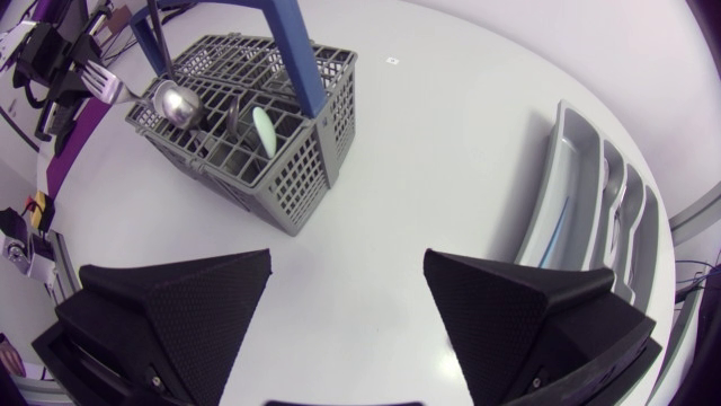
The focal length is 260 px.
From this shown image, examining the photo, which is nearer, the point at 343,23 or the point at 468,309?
the point at 468,309

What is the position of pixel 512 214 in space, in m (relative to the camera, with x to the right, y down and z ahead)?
(0.188, 0.029, 0.255)

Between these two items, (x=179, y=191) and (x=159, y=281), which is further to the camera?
(x=179, y=191)

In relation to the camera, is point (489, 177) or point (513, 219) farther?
point (489, 177)

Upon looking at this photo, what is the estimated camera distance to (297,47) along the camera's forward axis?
0.12 m

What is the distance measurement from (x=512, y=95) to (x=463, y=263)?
39.3 cm

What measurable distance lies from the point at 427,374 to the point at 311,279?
15.1cm

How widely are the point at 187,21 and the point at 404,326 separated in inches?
36.28

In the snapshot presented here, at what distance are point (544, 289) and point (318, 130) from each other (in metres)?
0.17

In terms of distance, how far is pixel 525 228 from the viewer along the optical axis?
0.807 ft

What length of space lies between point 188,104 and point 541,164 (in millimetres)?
403

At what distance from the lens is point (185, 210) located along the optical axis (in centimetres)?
27.5

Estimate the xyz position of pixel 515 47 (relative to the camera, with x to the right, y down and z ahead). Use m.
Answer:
(0.356, -0.306, 0.404)

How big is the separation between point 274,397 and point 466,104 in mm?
434

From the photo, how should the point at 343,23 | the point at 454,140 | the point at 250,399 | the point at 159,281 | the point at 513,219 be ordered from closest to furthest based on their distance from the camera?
1. the point at 159,281
2. the point at 250,399
3. the point at 513,219
4. the point at 454,140
5. the point at 343,23

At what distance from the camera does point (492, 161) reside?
0.937 ft

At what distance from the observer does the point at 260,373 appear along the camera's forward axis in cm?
19.5

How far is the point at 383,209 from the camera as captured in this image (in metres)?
0.27

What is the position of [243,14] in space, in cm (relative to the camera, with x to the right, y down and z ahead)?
(-27.2, -45.1, 50.2)

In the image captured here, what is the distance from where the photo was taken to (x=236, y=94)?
184mm

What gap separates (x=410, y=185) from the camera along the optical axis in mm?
276

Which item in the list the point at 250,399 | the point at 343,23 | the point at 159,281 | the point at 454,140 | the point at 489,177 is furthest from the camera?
the point at 343,23

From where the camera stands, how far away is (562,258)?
218 millimetres
